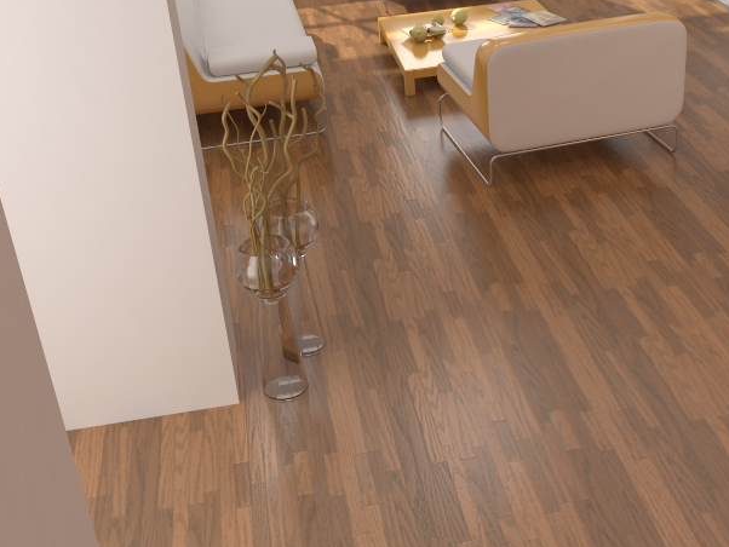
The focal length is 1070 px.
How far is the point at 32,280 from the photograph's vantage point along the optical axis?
126 inches

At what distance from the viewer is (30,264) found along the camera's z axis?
3.18 metres

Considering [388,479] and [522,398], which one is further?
[522,398]

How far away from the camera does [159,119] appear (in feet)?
9.89

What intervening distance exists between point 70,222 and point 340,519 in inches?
45.3

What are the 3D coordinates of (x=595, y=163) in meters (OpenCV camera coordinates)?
(1.05, -0.50, 4.85)

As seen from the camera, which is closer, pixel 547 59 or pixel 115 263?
pixel 115 263

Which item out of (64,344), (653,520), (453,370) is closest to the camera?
(653,520)

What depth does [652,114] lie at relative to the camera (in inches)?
185

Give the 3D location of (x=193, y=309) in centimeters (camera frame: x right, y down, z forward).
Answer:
(-53, 11, 333)

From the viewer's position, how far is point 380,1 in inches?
292

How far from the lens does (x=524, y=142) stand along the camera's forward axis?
4.62 meters

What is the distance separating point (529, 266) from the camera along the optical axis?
4107mm

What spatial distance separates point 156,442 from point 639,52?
8.58ft

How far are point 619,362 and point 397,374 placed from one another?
73cm

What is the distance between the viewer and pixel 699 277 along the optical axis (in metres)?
3.93

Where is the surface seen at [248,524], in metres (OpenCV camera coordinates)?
(-0.32, 0.70, 3.03)

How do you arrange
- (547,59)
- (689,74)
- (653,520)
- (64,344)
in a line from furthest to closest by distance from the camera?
(689,74) > (547,59) > (64,344) > (653,520)

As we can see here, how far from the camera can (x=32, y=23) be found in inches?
112

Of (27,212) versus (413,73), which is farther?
(413,73)

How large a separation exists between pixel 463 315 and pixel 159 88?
144 centimetres

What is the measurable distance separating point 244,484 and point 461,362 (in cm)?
87

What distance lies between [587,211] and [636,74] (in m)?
0.66
